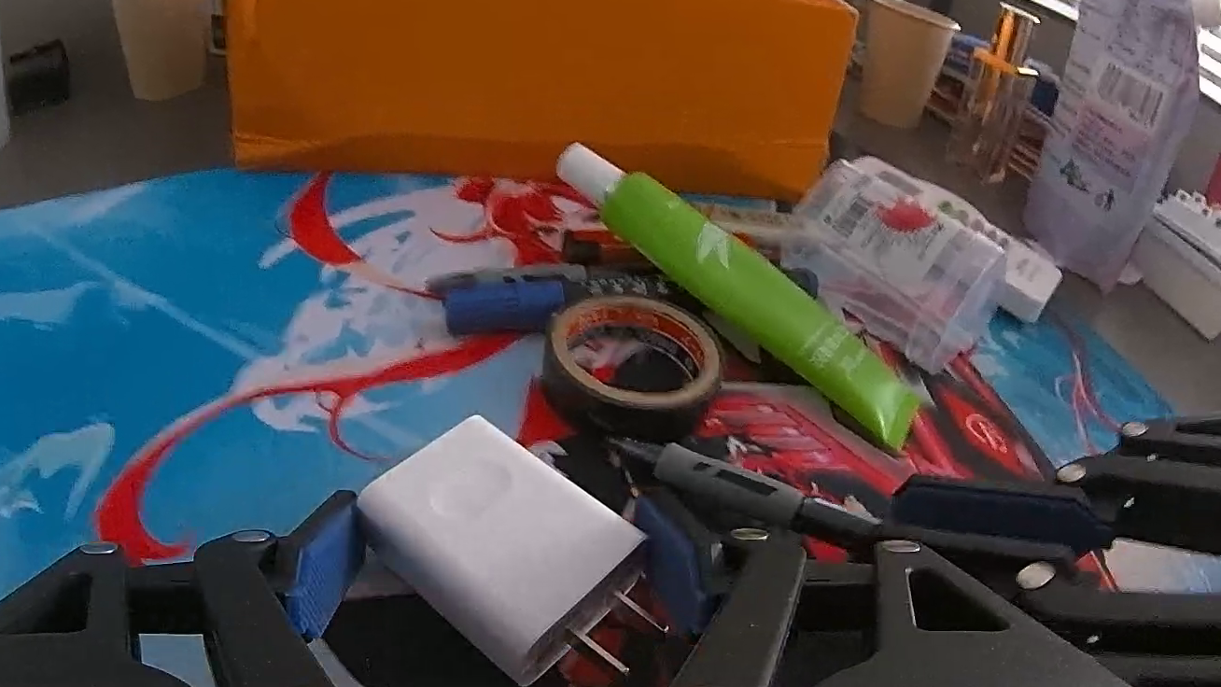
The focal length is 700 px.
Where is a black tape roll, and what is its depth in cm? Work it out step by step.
Location: (583, 399)
Edges: (545, 353), (721, 380)
Span in the image = √((721 - 545)² + (380 - 353)²) = 178 px
True span ≈ 5.2 cm
Depth = focal length · true span / span in the image = 700 · 5.2 / 178 = 20.4 cm
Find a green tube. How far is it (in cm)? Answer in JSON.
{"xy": [713, 265], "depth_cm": 22.9}
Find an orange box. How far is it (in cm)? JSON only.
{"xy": [428, 46], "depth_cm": 27.6}
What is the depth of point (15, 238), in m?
0.264
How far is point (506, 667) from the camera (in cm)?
12.1
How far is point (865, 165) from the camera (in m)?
0.334
